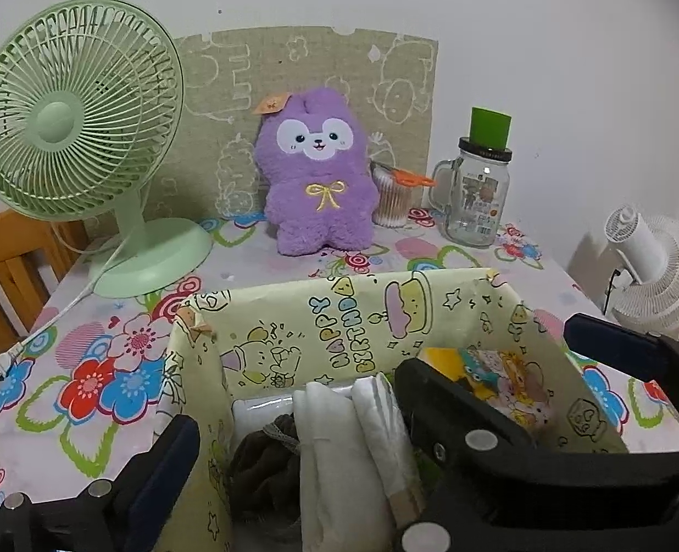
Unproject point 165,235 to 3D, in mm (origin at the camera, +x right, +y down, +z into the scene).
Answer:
(-224, -60, 396)

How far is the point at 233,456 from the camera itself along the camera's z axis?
16.1cm

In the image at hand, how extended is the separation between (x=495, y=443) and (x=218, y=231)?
452 mm

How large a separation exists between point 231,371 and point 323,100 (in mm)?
359

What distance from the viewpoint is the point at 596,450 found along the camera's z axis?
4.28 inches

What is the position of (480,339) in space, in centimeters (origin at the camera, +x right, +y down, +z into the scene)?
(9.6, 4.0, 21.1)

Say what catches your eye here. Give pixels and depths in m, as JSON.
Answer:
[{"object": "flower-print tablecloth", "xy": [104, 376], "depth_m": 0.232}, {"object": "folded white cloth", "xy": [342, 483], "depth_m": 0.122}]

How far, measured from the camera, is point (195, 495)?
0.101 m

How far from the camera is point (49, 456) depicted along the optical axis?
158 millimetres

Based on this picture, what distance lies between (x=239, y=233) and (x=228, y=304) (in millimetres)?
297

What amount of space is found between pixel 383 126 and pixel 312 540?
497mm

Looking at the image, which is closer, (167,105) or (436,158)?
(167,105)

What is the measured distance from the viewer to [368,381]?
0.169m

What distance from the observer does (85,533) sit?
1.62 inches

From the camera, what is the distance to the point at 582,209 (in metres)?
0.611

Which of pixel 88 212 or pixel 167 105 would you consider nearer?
pixel 167 105

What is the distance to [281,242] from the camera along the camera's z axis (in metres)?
0.392

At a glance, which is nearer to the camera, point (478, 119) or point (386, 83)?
point (478, 119)
